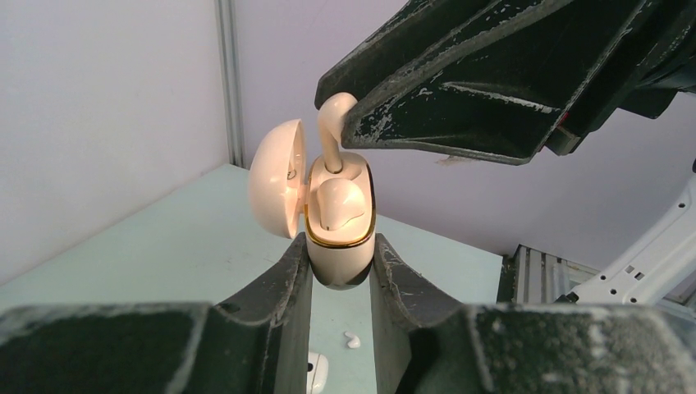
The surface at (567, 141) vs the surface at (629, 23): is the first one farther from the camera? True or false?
true
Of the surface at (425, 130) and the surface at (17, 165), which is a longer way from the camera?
surface at (17, 165)
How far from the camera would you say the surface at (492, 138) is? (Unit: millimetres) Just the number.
136
